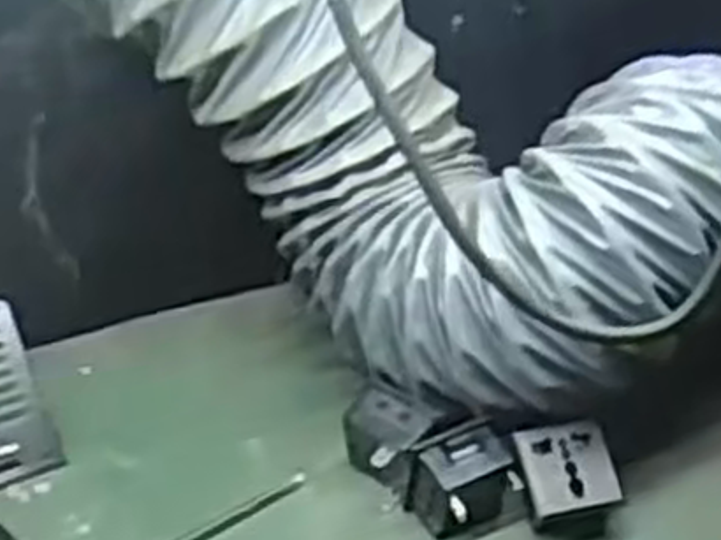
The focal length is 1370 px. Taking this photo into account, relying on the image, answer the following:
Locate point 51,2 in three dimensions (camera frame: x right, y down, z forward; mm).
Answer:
(-133, -116, 607)

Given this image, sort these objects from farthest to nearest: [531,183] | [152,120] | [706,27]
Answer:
[706,27] → [152,120] → [531,183]

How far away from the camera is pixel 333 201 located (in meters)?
0.61

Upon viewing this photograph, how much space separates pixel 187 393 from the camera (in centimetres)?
65.6

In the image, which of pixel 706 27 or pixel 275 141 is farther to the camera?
pixel 706 27

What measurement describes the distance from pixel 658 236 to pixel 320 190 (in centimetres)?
15.7

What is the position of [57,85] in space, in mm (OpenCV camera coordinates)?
(-137, -84, 636)

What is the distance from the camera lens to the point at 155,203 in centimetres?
69.0

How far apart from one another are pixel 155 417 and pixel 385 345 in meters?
0.12

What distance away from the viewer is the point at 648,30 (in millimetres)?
737

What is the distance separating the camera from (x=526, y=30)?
723 millimetres

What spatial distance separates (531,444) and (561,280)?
79 millimetres

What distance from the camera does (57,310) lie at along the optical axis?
27.77 inches

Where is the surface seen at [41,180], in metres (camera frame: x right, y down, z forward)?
(-0.149, -0.042, 0.660)

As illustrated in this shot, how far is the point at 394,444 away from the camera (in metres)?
0.59

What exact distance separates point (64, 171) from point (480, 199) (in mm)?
207

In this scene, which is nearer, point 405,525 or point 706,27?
point 405,525

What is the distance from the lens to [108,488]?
613 millimetres

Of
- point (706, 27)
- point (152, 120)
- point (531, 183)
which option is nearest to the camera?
point (531, 183)

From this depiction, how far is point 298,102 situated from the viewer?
600 millimetres

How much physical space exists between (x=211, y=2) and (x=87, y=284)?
0.616 feet

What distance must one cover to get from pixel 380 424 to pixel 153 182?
177mm
